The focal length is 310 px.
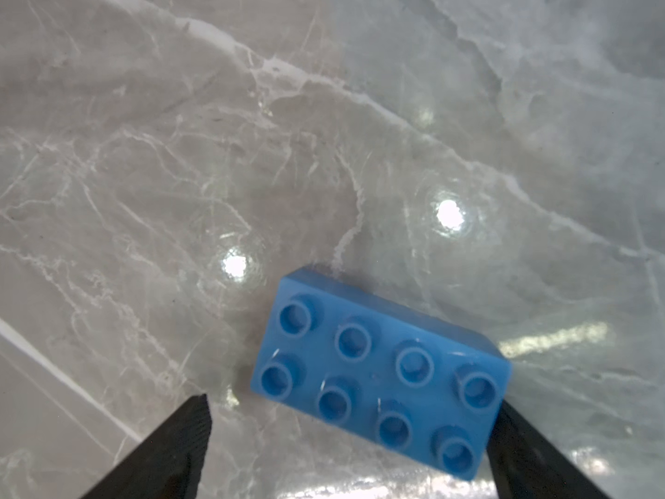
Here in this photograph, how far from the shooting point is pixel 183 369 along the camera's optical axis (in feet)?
0.375

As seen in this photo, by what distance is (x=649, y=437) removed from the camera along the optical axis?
91mm

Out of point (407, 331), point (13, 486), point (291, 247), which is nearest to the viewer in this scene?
point (407, 331)

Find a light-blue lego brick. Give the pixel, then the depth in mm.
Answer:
(381, 377), 83 mm

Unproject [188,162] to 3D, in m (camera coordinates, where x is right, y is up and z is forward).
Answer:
(-0.050, 0.028, 0.109)

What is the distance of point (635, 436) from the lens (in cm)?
9.2

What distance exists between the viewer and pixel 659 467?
9.1cm

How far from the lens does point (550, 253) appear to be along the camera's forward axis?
9.3cm

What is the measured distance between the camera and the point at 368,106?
0.323ft

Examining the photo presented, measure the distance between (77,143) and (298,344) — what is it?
0.350 feet

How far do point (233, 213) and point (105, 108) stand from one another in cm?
6.0

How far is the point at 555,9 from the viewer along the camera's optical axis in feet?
0.289

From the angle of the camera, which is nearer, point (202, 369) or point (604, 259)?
point (604, 259)

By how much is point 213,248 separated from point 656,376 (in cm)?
14.2

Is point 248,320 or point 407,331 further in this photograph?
point 248,320

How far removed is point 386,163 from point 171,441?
91 millimetres

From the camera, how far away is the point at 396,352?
3.19 inches

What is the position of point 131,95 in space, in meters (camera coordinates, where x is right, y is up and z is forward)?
(-0.071, 0.051, 0.111)
